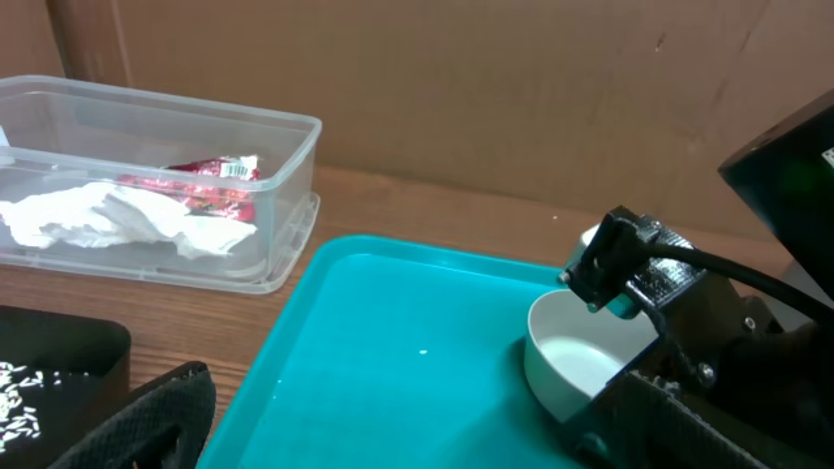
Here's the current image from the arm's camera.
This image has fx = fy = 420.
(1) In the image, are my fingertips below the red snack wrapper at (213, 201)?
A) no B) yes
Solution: B
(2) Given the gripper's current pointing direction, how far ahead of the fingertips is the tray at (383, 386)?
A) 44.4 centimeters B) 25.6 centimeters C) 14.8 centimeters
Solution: C
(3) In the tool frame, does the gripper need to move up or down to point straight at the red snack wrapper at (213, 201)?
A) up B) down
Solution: B
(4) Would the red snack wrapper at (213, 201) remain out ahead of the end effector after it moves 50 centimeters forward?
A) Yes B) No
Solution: B
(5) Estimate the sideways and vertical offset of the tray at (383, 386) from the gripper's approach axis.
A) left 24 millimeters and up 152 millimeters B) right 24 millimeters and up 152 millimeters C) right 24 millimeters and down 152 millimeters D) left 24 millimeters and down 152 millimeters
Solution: D
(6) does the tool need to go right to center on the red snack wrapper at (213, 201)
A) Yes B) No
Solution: B
